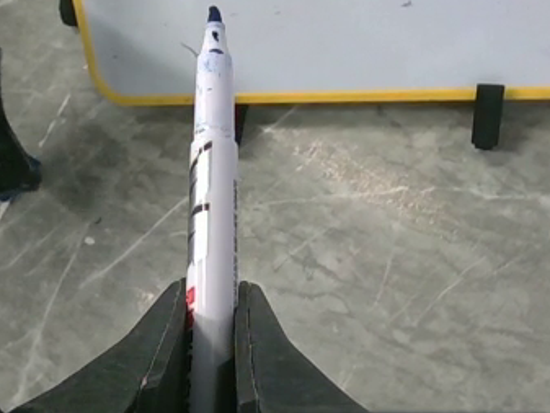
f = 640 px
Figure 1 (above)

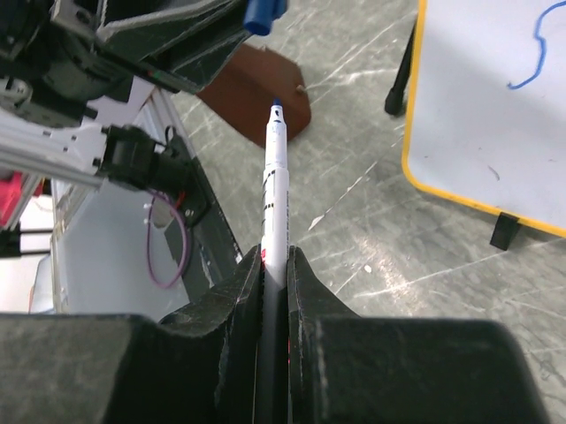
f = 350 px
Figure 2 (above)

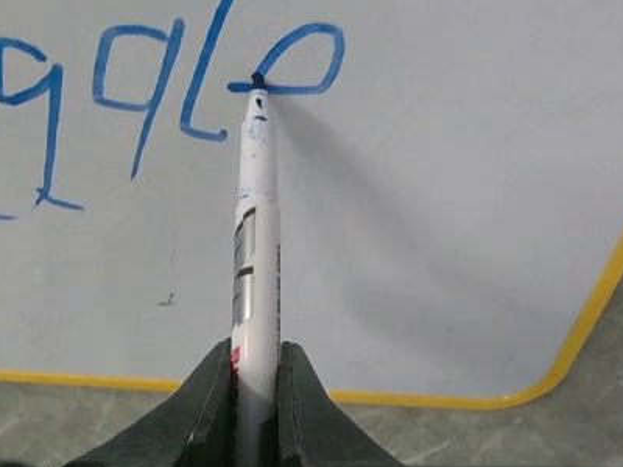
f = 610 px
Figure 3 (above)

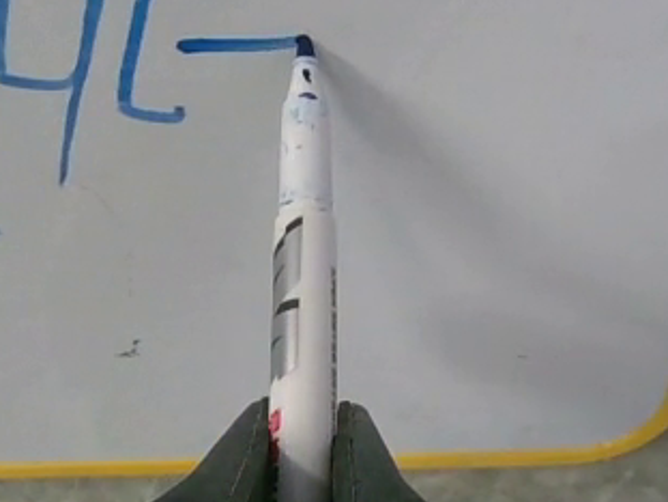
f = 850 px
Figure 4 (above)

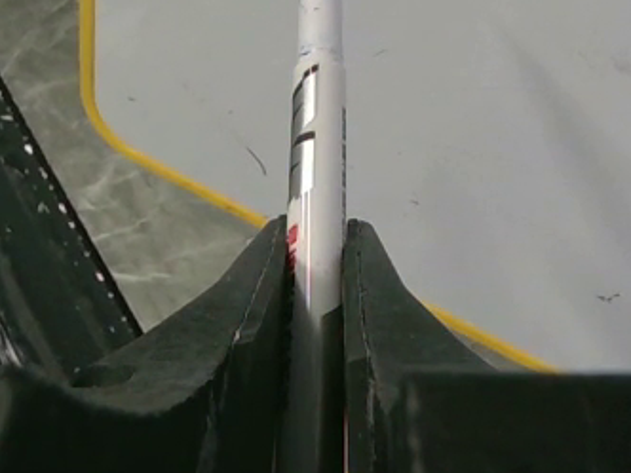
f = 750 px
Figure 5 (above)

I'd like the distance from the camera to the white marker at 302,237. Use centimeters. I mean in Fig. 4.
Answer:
13.0 cm
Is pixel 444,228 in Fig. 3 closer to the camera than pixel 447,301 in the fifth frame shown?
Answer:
yes
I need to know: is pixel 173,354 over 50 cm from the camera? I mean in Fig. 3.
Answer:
no
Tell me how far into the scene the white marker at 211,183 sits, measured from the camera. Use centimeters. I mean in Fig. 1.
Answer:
12.9 cm
